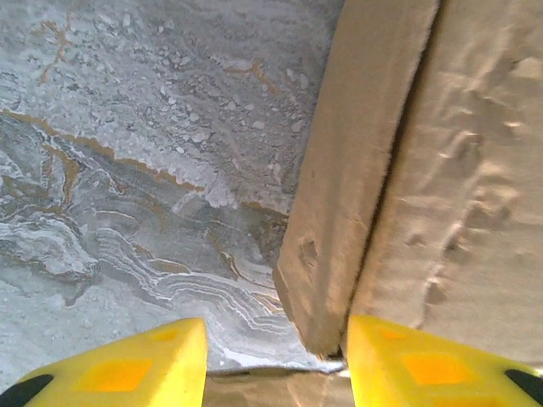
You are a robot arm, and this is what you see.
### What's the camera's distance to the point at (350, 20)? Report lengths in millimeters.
approximately 123mm

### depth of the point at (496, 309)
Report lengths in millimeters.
approximately 121mm

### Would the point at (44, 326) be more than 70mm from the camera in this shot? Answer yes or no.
yes

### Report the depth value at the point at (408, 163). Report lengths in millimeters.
approximately 95mm

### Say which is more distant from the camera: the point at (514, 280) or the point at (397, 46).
the point at (514, 280)

